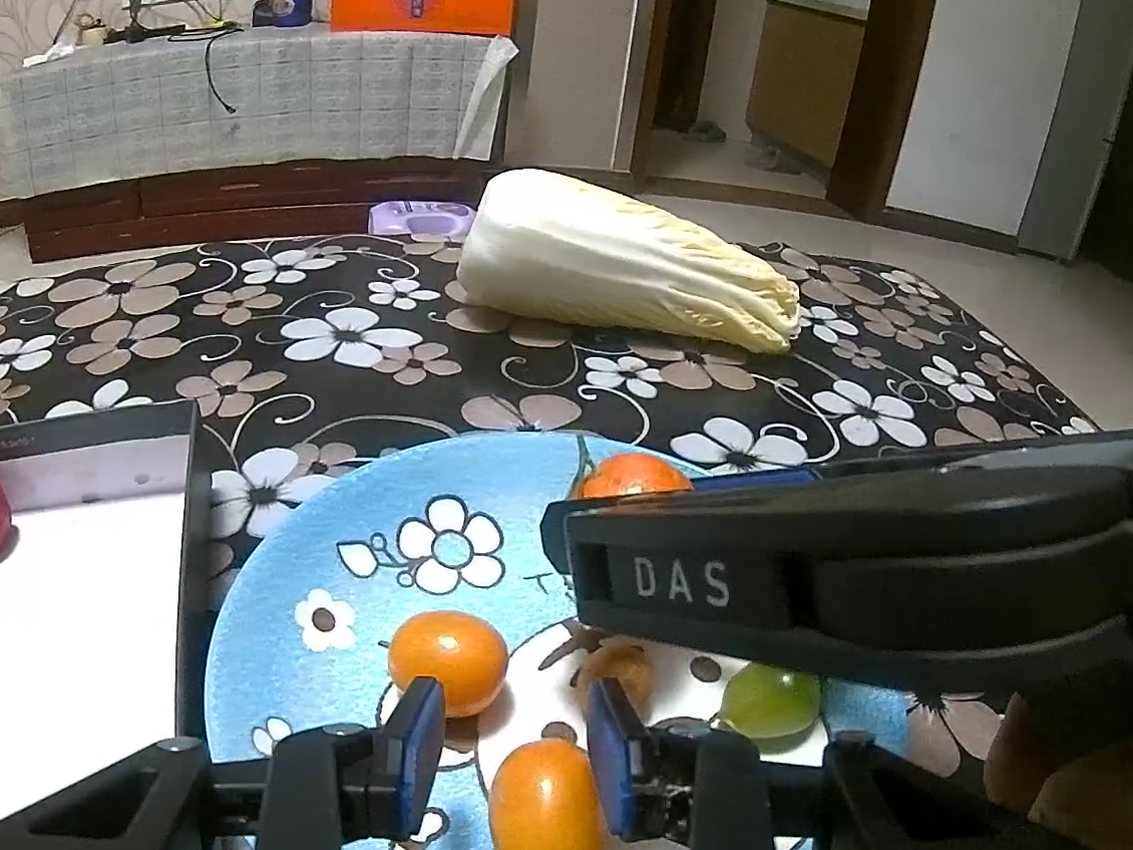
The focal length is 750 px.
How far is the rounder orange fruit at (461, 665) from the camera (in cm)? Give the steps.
Physical size ≈ 3.5 cm
Endpoints: (397, 629), (500, 688)
Size in the image = √((500 - 397)² + (688 - 629)²) = 119 px
Distance from the camera = focal length × physical size / size in the image = 750 × 3.5 / 119 = 22.1 cm
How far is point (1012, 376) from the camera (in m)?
0.477
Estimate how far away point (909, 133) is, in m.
2.158
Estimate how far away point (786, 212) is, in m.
2.348
